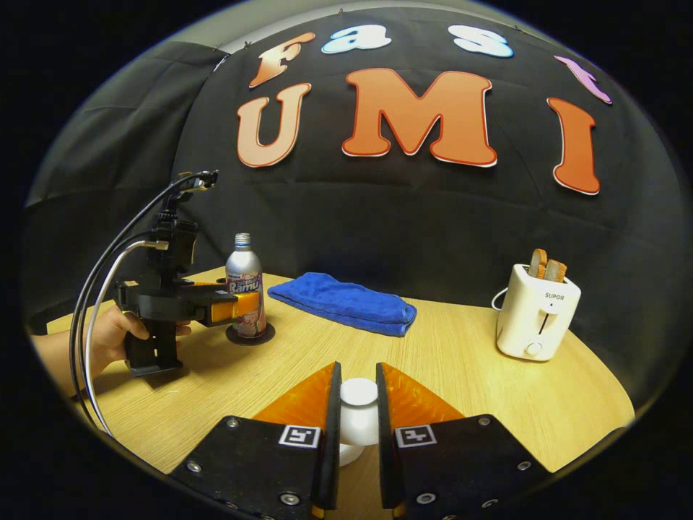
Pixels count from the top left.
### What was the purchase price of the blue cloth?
The photo cannot show this.

### I'd like the distance from the camera to point x=459, y=359. Give it in meters.
0.338m

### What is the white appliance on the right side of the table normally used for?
It is normally used for toasting slices of bread.

### How far into the scene is the spot seen at x=354, y=440, counting from the camera? Give it in meters.
0.078m

### What's the 3D distance point x=362, y=139 to point x=351, y=206? Give it in meters.
0.206m

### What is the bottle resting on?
The bottle is resting on a dark round coaster on the table.

### distance point x=205, y=207 and the spot seen at x=354, y=440
Give it in meters.
0.977m

